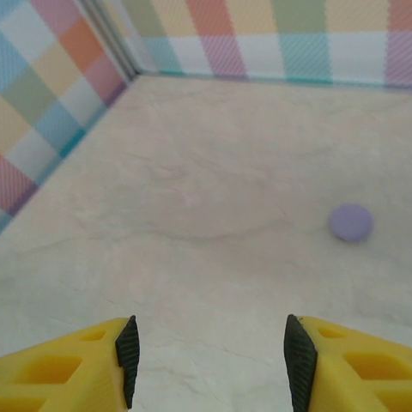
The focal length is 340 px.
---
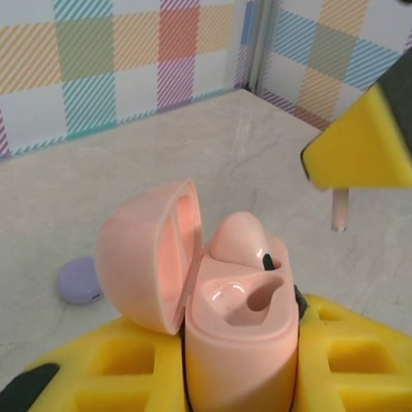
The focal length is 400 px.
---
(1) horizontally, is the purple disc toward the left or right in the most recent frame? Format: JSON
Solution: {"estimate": "left"}
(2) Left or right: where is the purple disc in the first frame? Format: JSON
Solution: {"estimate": "right"}
